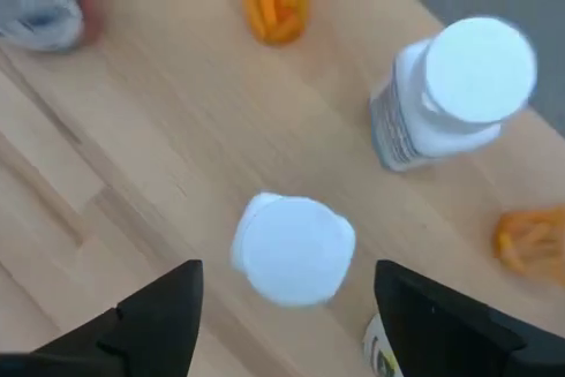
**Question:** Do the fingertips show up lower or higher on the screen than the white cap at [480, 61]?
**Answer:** lower

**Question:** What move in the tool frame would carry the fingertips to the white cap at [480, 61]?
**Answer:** right: 7.3 cm / up: 5.9 cm / forward: 5.5 cm

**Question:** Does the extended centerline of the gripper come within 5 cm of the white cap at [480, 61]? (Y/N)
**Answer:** N

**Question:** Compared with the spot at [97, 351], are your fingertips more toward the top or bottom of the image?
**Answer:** top

